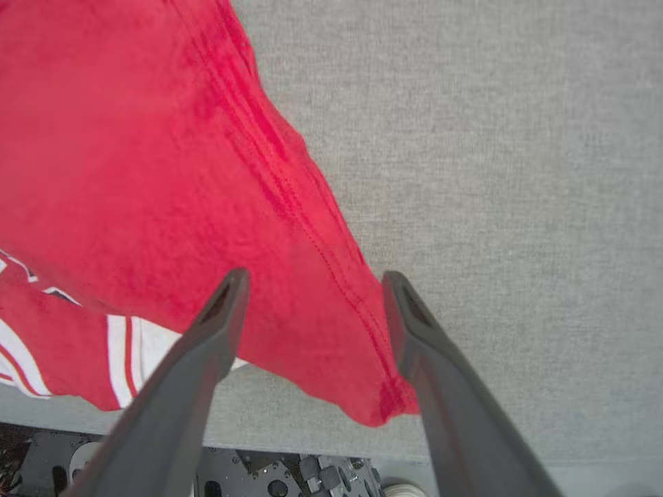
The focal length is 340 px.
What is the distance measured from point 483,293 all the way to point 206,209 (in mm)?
139

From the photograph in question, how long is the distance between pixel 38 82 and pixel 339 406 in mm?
220

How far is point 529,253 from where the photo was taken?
16.9 cm

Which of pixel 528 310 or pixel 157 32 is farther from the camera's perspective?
pixel 528 310

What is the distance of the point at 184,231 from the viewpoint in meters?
0.157

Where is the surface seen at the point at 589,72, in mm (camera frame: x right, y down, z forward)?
(117, -80, 159)

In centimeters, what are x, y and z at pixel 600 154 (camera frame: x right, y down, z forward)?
(12.3, -4.3, 16.3)

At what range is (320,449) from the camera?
19.1 cm

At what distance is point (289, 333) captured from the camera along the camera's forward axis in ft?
0.547

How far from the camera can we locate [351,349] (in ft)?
0.561

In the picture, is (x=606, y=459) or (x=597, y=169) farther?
(x=606, y=459)

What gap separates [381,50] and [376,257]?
95 mm

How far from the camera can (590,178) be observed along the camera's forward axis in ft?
0.540

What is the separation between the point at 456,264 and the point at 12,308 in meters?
0.229

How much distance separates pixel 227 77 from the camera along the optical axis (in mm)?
150

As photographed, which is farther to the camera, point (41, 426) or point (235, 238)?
point (41, 426)

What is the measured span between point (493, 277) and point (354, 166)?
8.6cm

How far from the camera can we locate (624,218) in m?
0.167

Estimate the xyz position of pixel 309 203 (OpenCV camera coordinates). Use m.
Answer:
(-0.010, -0.020, 0.158)

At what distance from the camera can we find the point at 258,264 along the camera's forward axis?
159mm

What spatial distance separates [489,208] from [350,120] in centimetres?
7.7
